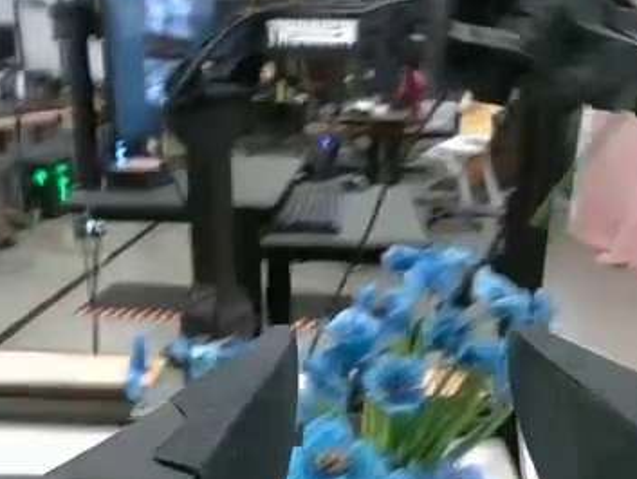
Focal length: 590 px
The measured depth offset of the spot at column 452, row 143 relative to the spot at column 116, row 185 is 245 cm.
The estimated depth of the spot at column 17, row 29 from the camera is 509 cm.
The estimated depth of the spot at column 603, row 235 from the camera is 426 cm.
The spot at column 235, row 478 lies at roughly 7 cm from the camera.
